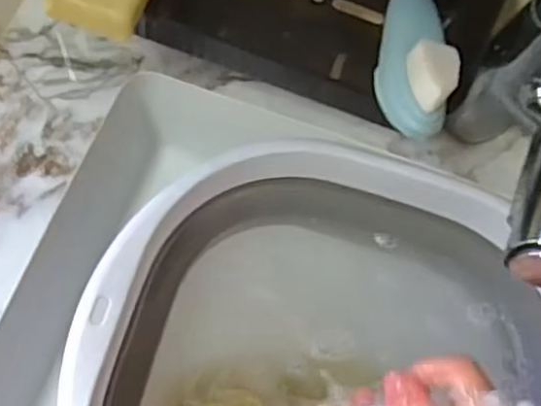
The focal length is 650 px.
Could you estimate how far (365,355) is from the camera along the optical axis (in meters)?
0.492

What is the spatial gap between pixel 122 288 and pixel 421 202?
0.758ft

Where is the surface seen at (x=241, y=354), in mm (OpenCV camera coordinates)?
(-24, 114, 494)

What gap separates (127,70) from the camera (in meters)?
0.479

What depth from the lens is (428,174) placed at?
0.492m

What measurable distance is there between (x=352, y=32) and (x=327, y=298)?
0.660 ft

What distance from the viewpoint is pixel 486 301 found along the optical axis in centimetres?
51.4

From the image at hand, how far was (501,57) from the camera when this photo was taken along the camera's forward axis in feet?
1.370

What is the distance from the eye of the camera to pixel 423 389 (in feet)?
1.061

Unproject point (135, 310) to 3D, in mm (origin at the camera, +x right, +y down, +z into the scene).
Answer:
(-92, 73, 436)

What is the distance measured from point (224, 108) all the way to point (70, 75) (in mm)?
117

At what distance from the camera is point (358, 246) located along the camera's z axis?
0.516m

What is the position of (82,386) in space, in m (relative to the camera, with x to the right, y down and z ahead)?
(-0.114, 0.110, 0.383)

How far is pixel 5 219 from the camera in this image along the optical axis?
432 millimetres

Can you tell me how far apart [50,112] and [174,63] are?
3.87 inches

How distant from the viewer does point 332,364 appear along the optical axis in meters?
0.489
